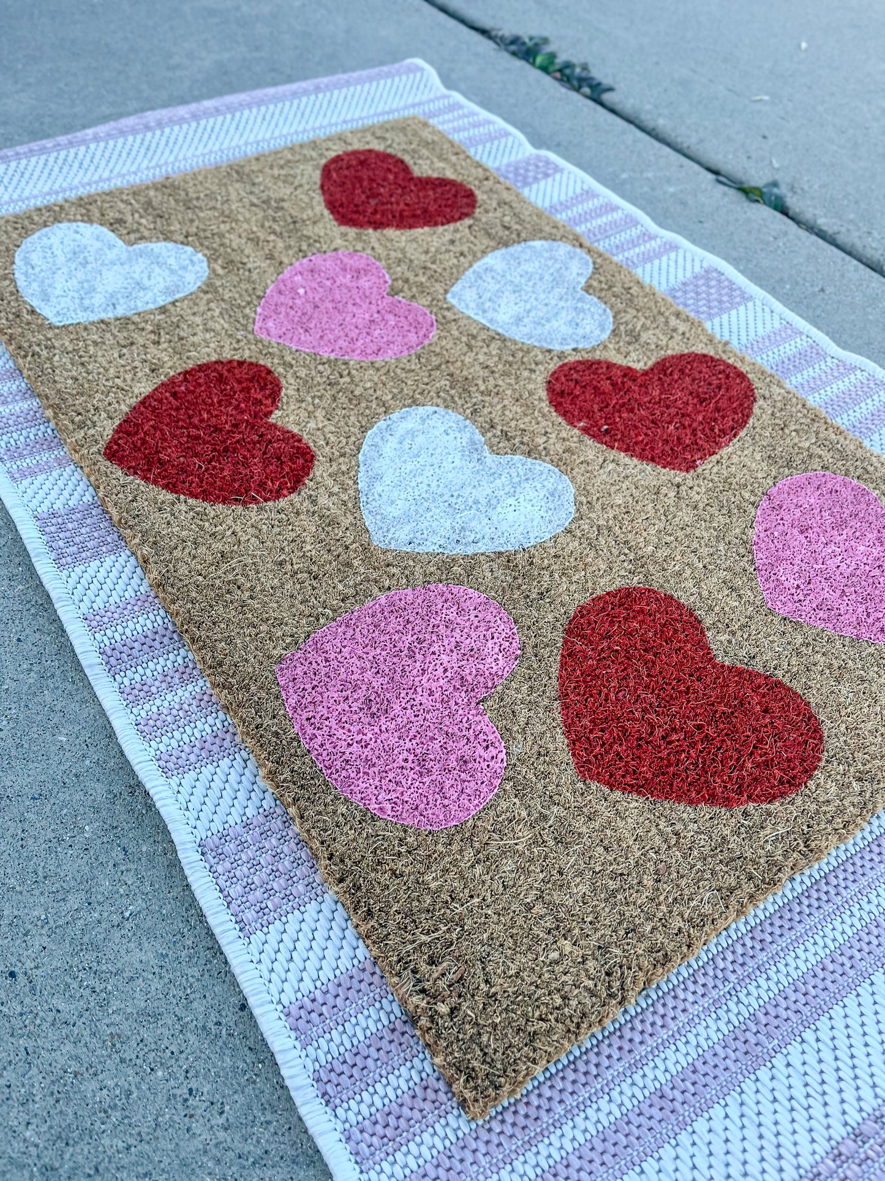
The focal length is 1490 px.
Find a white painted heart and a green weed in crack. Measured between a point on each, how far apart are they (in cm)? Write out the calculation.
White painted heart: at (455, 489), depth ≈ 87.0 cm
Green weed in crack: at (551, 63), depth ≈ 133.3 cm
Gap across the image ≈ 42.4 cm
Depth gap = 133.3 - 87.0 = 46.3 cm
Total distance = sqrt(gap across the image^2 + depth gap^2) = sqrt(42.4^2 + 46.3^2) = 62.8 cm
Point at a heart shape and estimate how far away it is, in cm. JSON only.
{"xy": [677, 708], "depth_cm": 76.6}
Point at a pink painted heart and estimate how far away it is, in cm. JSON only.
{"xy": [406, 702], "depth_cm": 76.1}
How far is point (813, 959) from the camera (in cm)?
70.2
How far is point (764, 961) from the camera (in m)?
0.700
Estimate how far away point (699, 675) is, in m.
0.781
